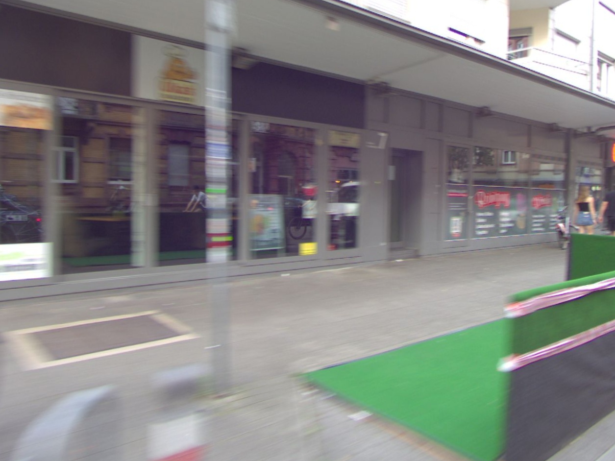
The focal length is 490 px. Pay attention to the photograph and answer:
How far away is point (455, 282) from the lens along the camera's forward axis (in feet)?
25.9

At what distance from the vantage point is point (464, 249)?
37.4ft

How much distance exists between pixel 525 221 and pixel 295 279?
8076mm

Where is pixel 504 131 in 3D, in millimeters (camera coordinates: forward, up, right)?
(12351, 2445, 5005)

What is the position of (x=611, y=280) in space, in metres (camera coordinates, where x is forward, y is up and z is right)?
(6.76, -0.65, 4.16)

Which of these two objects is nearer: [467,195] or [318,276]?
[318,276]

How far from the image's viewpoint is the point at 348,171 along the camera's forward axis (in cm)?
944

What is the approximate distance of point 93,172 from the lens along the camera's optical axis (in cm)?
1074

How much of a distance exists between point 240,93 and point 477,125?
6.61m

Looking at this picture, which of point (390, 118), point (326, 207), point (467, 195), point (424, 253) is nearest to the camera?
point (326, 207)

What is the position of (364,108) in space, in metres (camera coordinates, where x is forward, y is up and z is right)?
(8.98, 2.20, 1.07)

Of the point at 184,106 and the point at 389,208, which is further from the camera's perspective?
the point at 389,208

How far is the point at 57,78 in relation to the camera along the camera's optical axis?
5.68 m

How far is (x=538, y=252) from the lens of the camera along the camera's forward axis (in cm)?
1232

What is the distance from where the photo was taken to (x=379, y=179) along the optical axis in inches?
371

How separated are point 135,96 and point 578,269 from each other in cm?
656

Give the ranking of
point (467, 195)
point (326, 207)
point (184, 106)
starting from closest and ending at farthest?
point (184, 106), point (326, 207), point (467, 195)

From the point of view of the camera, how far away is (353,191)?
9399 millimetres

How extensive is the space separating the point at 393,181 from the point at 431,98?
200 cm

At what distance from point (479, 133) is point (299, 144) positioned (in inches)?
172

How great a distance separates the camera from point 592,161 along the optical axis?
625 inches

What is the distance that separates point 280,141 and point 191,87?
16.3 feet

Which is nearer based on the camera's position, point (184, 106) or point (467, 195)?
point (184, 106)
